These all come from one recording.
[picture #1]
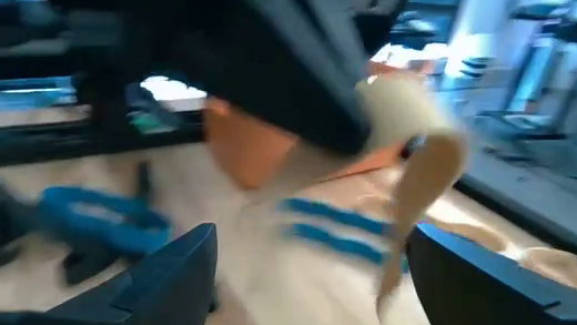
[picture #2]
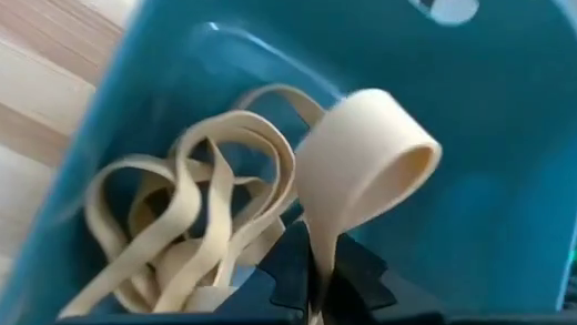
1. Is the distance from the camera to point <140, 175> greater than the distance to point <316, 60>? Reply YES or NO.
NO
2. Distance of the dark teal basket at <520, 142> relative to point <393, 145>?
0.149m
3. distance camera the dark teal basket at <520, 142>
0.184m
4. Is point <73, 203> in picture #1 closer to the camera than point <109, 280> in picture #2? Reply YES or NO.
NO
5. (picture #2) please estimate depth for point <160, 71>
0.180m
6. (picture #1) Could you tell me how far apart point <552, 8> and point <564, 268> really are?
3.331m
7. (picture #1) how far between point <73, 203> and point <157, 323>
0.336m
